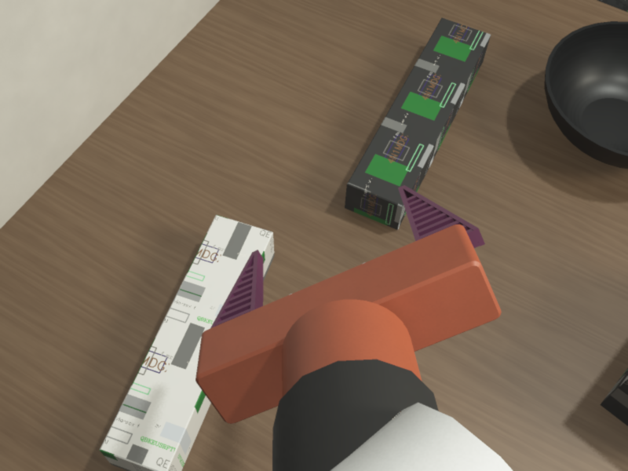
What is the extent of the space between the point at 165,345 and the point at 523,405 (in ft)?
0.829

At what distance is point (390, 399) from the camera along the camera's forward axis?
23.0cm

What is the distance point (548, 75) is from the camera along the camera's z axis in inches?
24.47

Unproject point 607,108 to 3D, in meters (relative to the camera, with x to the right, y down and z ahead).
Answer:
(0.259, -0.112, 0.667)

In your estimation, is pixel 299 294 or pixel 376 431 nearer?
pixel 376 431

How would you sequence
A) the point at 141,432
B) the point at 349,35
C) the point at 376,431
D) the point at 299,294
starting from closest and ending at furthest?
1. the point at 376,431
2. the point at 299,294
3. the point at 141,432
4. the point at 349,35

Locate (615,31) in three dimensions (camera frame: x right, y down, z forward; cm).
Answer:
(26.3, -17.9, 65.9)

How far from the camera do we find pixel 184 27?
2.300 feet

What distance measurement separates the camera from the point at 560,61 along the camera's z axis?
0.654 meters

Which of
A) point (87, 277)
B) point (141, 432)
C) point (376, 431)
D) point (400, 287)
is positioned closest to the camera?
point (376, 431)

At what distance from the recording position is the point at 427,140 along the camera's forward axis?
60.6cm

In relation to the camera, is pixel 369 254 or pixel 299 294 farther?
pixel 369 254

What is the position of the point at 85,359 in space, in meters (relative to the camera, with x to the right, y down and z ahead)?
(-0.164, 0.090, 0.543)

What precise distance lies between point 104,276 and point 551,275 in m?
0.345

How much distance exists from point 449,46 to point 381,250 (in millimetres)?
200

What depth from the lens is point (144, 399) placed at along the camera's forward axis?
490 mm

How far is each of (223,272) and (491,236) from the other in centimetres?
21.8

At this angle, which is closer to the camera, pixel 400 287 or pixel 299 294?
pixel 400 287

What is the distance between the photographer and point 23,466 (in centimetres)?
50.3

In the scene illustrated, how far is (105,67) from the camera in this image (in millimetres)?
623

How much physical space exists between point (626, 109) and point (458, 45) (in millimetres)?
160

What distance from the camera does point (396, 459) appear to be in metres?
0.191

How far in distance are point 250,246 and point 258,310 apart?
234mm
